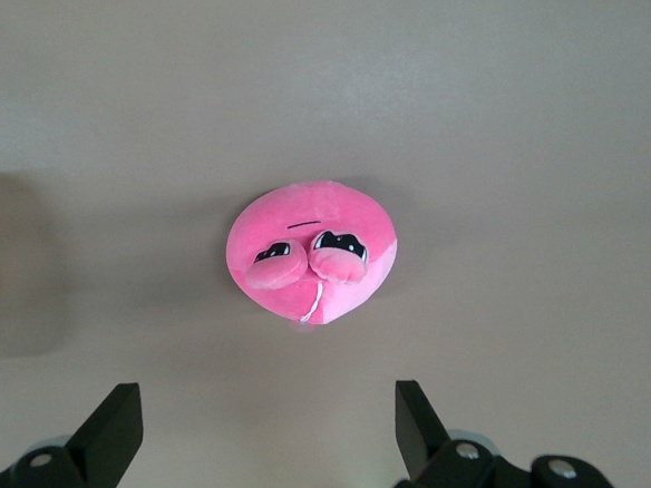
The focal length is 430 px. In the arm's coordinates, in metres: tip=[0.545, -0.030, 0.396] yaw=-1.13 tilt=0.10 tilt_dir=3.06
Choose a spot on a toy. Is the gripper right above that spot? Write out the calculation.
Toy: pixel (312, 246)
Going straight down, the gripper lands at: (295, 247)
Gap right in the picture ≈ 0.016 m
Gap up in the picture ≈ -0.001 m
Picture right, in the arm's axes = (cos(yaw), sin(yaw)) = (cos(-1.13), sin(-1.13)) = (0.427, -0.904)
Picture up, in the arm's axes = (-sin(yaw), cos(yaw)) = (0.904, 0.427)
Move = gap right × picture right + gap up × picture up = 0.016 × (0.427, -0.904) + (-0.001) × (0.904, 0.427) = (0.006, -0.015) m
New position = tip + move = (0.545, -0.030) + (0.006, -0.015) = (0.551, -0.045) m
Length of the move = √(0.006² + (-0.015)²) = 0.016 m
Lined up (within 0.02 m)? 0.016 < 0.02, so yes
